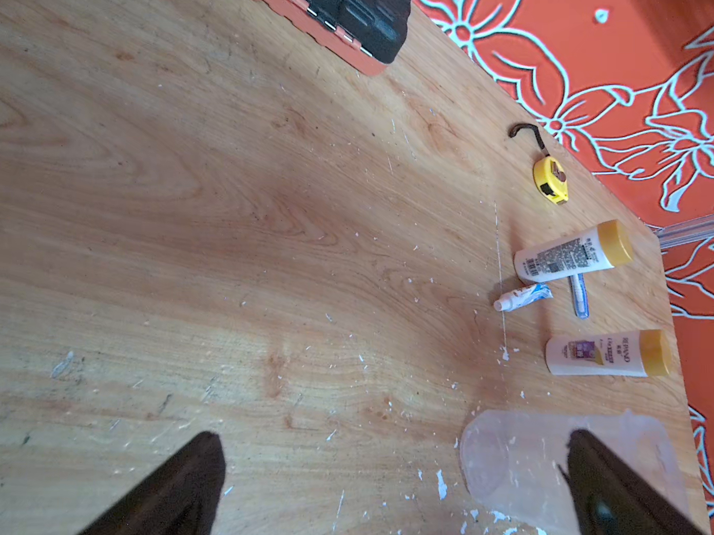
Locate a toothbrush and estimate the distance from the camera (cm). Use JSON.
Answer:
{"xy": [579, 296], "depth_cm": 45.0}

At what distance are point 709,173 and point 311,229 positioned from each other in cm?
77.3

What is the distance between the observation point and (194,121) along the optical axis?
9.67 inches

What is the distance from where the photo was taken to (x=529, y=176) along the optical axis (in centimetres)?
46.8

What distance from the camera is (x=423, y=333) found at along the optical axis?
30.8cm

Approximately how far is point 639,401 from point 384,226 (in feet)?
1.65

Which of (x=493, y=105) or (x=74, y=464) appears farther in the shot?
(x=493, y=105)

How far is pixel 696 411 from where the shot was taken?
63.5 centimetres

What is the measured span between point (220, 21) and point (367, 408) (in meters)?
0.30

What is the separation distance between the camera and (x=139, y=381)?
7.95 inches

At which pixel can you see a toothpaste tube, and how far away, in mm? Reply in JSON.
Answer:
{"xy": [522, 296], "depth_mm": 366}

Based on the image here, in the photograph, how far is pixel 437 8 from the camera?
0.43m

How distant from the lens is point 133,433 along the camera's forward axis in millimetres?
196

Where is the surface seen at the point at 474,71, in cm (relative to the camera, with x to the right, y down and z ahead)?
(16.3, -25.3, 44.9)

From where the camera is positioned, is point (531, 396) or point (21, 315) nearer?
point (21, 315)

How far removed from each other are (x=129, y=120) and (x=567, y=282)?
19.88 inches

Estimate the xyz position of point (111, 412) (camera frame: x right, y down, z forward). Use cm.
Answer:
(-12.3, 6.9, 19.4)

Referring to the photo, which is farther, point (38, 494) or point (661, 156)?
point (661, 156)

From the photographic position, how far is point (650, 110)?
492mm
